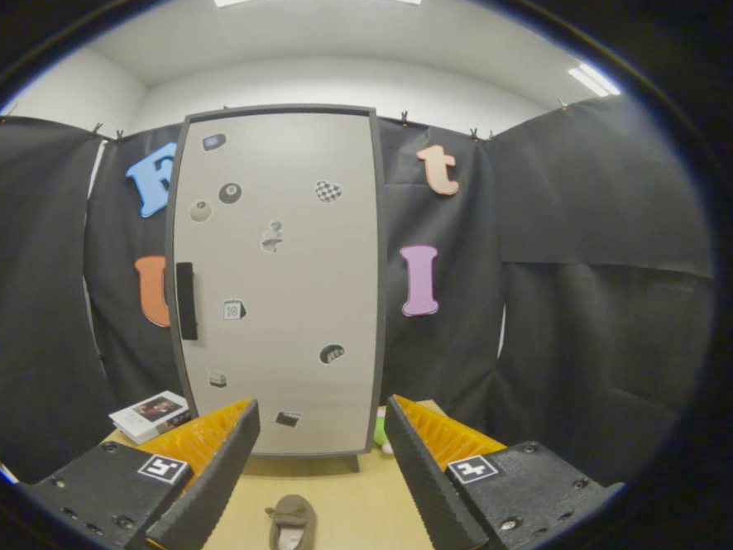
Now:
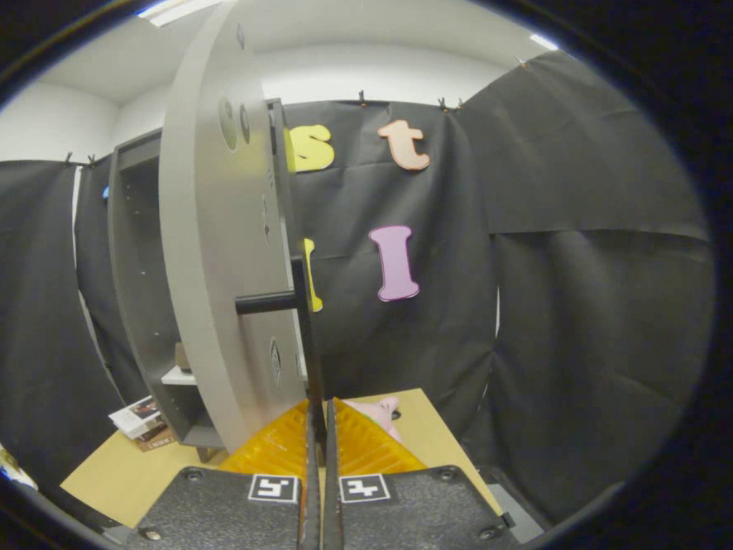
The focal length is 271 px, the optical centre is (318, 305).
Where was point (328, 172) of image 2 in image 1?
hidden
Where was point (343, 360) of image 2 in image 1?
hidden
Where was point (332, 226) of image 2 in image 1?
hidden
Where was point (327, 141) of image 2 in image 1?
hidden
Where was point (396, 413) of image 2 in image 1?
hidden
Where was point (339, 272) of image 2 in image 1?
hidden
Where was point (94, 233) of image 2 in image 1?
[105, 216]
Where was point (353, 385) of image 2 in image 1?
hidden
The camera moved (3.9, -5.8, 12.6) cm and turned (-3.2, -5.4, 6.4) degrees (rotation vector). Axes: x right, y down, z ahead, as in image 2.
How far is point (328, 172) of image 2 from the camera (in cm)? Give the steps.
Match in image 1: hidden, so can't triangulate
Depth ≈ 89.2 cm
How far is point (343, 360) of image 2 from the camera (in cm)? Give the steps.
Match in image 1: hidden, so can't triangulate
Depth ≈ 101.8 cm
